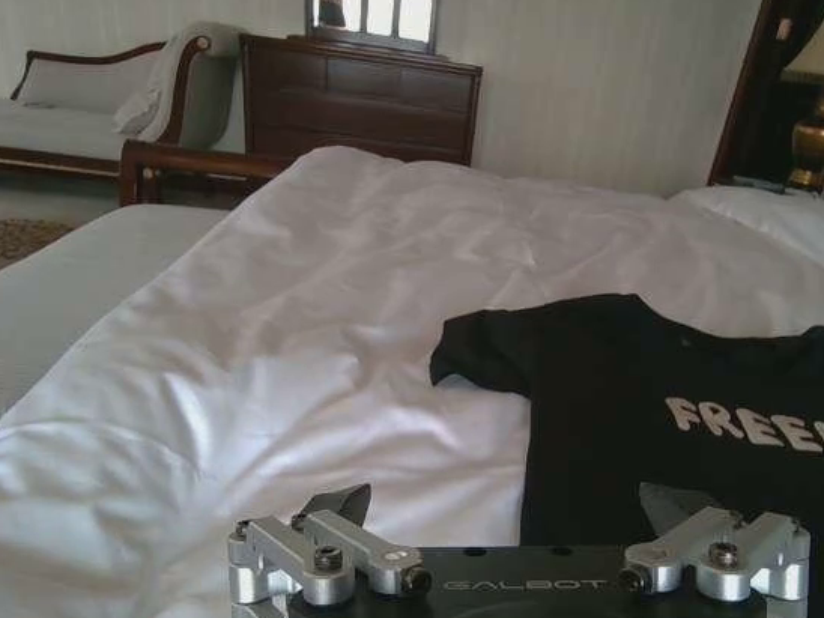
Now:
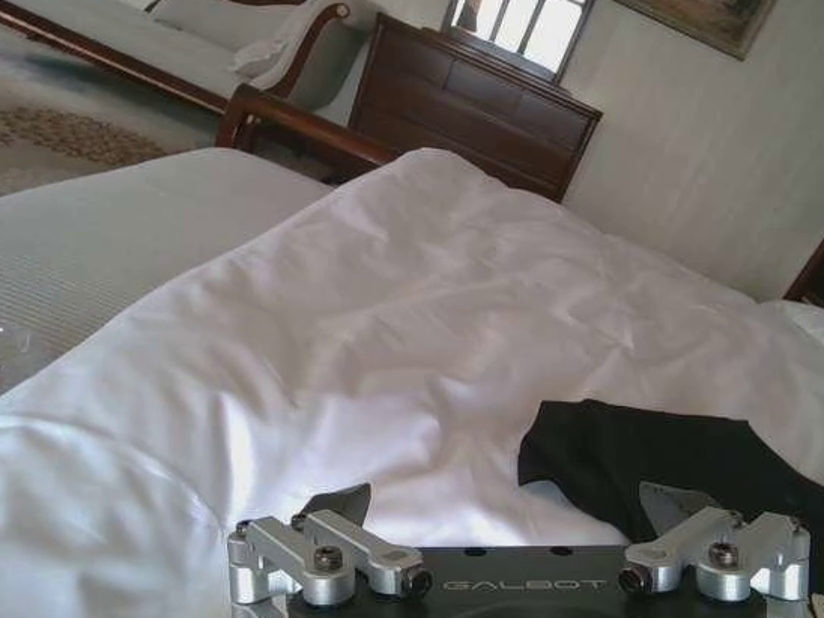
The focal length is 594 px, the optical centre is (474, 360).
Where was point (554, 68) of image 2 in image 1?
[426, 39]
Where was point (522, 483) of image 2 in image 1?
[435, 383]
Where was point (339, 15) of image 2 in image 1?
[201, 48]
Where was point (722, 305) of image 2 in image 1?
[624, 210]
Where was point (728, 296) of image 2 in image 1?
[631, 201]
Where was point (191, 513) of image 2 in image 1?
[167, 460]
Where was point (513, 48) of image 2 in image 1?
[386, 31]
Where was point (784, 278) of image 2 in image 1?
[702, 170]
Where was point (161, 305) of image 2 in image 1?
[101, 330]
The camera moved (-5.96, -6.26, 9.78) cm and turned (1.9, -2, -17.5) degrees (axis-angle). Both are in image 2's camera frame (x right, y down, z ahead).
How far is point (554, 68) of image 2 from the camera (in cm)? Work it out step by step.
Match in image 1: (426, 39)
Lens distortion: small
With the camera's turn undone = (426, 39) rotated by (-1.9, 2, 17.5) degrees = (541, 67)
Shift in x = 541 - 554 = -13 px
Pixels from centre = 541 - 474 = 67 px
Depth = (focal length · move right - pixels from centre · move ahead) / shift = (594 · (-5.96) - 67 · 9.78) / (-13) = (-3540.24 - 655.26) / (-13) = -4195.5 / (-13) = 322.7 cm
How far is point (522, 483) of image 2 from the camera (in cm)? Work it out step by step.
Match in image 1: (435, 383)
Lens distortion: small
With the camera's turn undone = (435, 383) rotated by (-1.9, 2, 17.5) degrees = (447, 393)
Shift in y = 393 - 483 = -90 px
Pixels from centre = 393 - 360 = 33 px
Depth = (focal length · move down - pixels from centre · move ahead) / shift = (594 · (-6.26) - 33 · 9.78) / (-90) = (-3718.44 - 322.74) / (-90) = -4041.18 / (-90) = 44.9 cm
